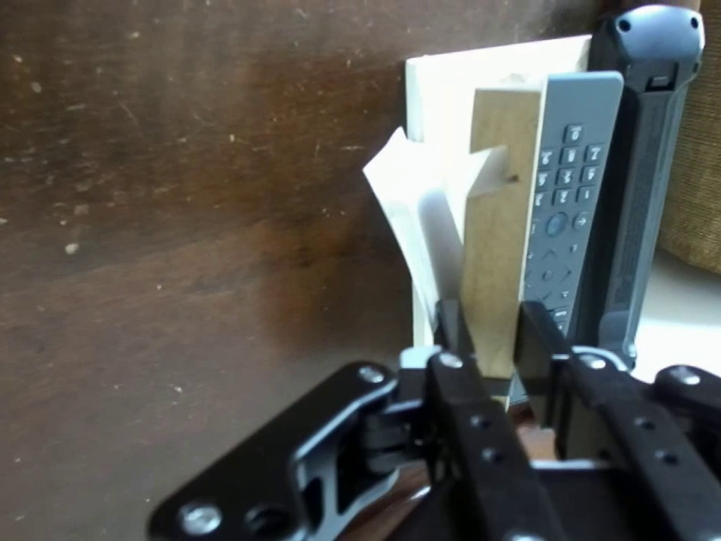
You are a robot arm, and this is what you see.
Question: Tell me the depth offset from the spot at pixel [19, 188] to the grey remote at [562, 203]. Use inches. Roughly is fine.
Answer: 3 in

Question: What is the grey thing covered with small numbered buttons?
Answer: a remote control

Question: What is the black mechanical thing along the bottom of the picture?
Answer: a robot gripper

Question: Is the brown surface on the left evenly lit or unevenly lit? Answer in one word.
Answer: unevenly

